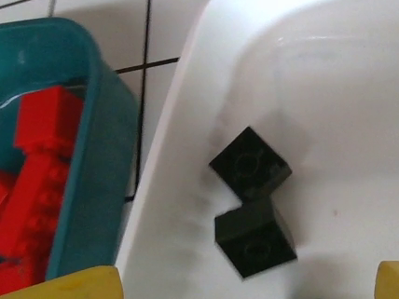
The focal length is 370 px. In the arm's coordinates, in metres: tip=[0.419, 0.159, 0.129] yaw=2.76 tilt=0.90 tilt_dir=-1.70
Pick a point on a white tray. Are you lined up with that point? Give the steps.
White tray: at (220, 14)
Spot straight below the gripper: (308, 292)
Gap right in the image: about -0.027 m
Gap up in the image: about 0.137 m
Image right, in the arm's axes = (cos(yaw), sin(yaw)) = (cos(2.76), sin(2.76)) = (-0.928, 0.372)
Image up, in the arm's axes = (-sin(yaw), cos(yaw)) = (-0.372, -0.928)
Move = gap right * image right + gap up * image up = -0.027 * (-0.928, 0.372) + 0.137 * (-0.372, -0.928) = (-0.026, -0.137) m
New position = tip + move = (0.419, 0.159) + (-0.026, -0.137) = (0.393, 0.022) m
Length of the move = sqrt((-0.026)^2 + (-0.137)^2) = 0.139 m
Lined up (within 0.02 m)? 0.139 >= 0.02, so no
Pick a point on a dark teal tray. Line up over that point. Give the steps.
Dark teal tray: at (108, 135)
Spot straight below the gripper: (308, 292)
Gap right in the image: about -0.100 m
Gap up in the image: about 0.084 m
Image right, in the arm's axes = (cos(yaw), sin(yaw)) = (cos(2.76), sin(2.76)) = (-0.928, 0.372)
Image up, in the arm's axes = (-sin(yaw), cos(yaw)) = (-0.372, -0.928)
Move = gap right * image right + gap up * image up = -0.100 * (-0.928, 0.372) + 0.084 * (-0.372, -0.928) = (0.062, -0.115) m
New position = tip + move = (0.419, 0.159) + (0.062, -0.115) = (0.481, 0.044) m
Length of the move = sqrt(0.062^2 + (-0.115)^2) = 0.131 m
Already lined up (within 0.02 m)? 0.131 >= 0.02, so no
